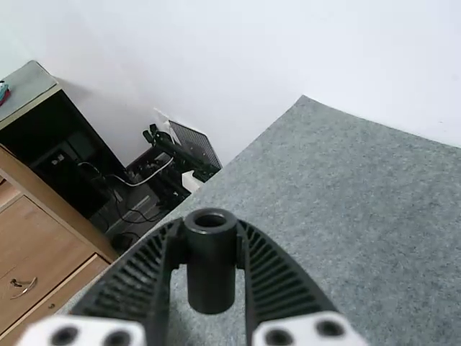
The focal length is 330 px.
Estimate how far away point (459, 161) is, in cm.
42.0
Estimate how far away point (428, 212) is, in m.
0.398
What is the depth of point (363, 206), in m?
0.435
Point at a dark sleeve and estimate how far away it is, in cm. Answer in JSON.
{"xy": [211, 270], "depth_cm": 12.5}
